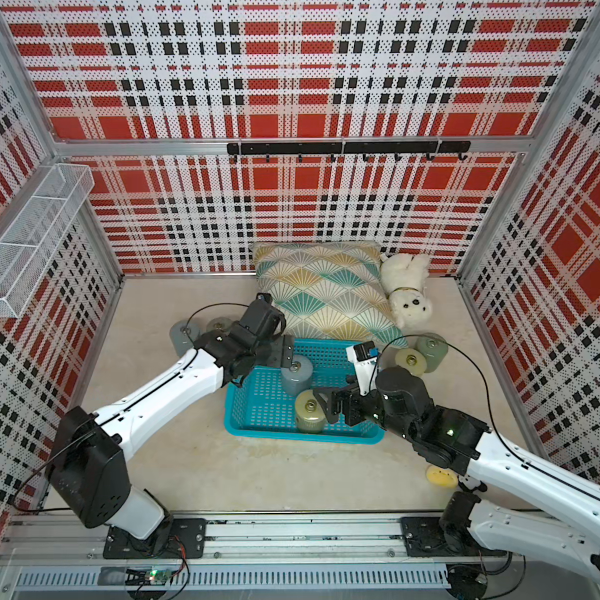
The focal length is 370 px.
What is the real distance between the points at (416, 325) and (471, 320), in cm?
18.2
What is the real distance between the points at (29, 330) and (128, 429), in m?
0.565
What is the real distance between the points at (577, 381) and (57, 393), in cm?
124.7
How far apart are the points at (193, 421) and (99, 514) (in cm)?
48.3
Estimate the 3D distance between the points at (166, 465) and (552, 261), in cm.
104.2
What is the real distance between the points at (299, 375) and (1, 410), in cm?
64.2
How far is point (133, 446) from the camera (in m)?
0.452
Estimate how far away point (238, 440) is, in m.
0.884
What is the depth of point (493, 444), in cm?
51.2
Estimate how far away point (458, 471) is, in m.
0.535
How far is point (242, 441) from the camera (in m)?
0.882
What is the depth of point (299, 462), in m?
0.854
